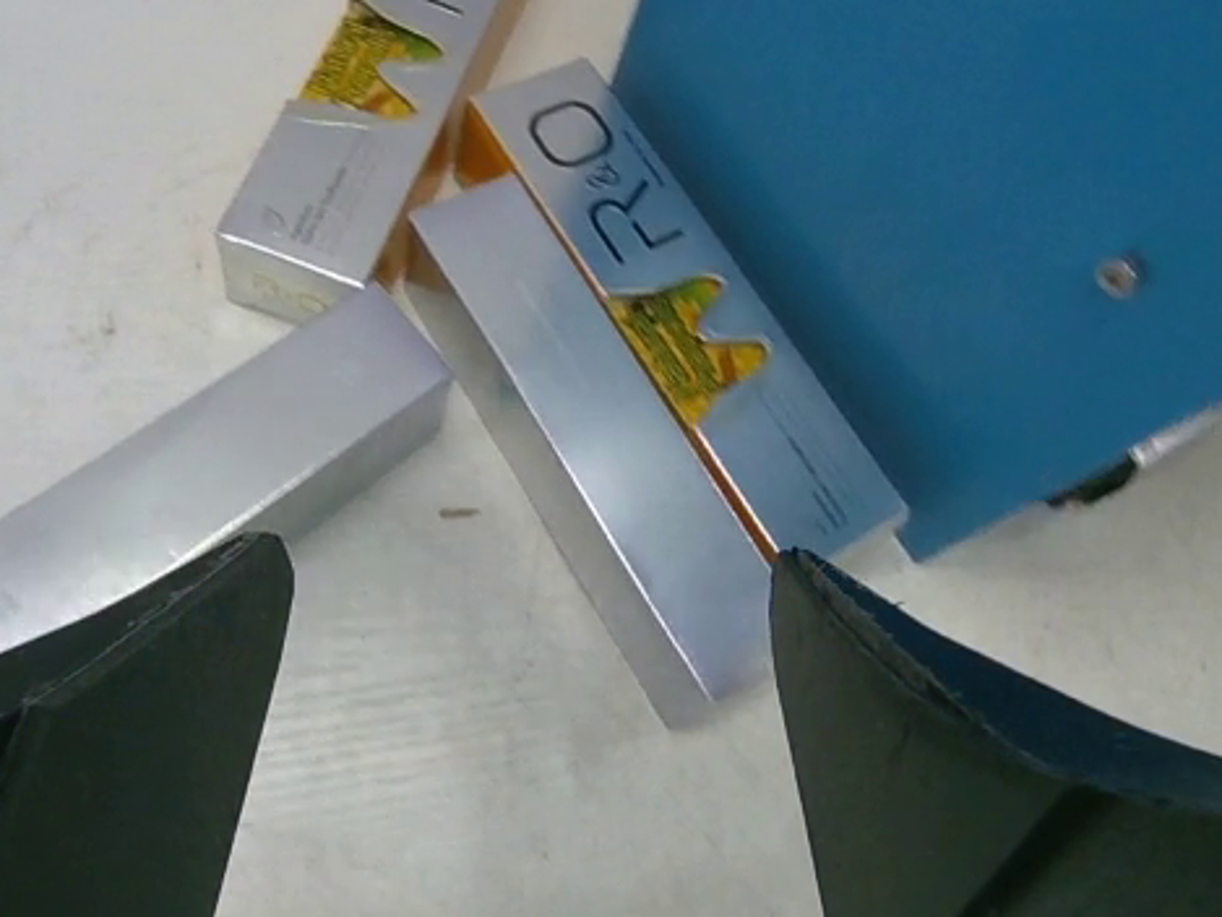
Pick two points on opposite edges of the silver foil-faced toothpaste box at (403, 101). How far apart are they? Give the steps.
True span ≈ 4.7 cm
Edges: (322, 61), (455, 127)
Span in pixels = √((455 - 322)² + (127 - 61)²) = 148 px
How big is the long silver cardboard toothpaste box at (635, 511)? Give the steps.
True span ≈ 16.5 cm
Edges: (450, 202), (742, 689)
Span in pixels = √((742 - 450)² + (689 - 202)²) = 568 px
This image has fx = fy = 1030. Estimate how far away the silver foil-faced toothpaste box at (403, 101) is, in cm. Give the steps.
Depth = focal length · true span / span in pixels = 1030 · 4.7 / 148 = 32.7 cm
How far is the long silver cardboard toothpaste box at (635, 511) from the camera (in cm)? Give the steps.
Depth = focal length · true span / span in pixels = 1030 · 16.5 / 568 = 29.9 cm
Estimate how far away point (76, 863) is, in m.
0.09
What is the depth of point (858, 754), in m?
0.11
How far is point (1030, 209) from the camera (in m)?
0.24
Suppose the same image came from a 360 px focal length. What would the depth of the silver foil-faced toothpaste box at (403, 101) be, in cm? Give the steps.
Depth = focal length · true span / span in pixels = 360 · 4.7 / 148 = 11.4 cm
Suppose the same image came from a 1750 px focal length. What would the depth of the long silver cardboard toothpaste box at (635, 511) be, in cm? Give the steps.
Depth = focal length · true span / span in pixels = 1750 · 16.5 / 568 = 50.8 cm
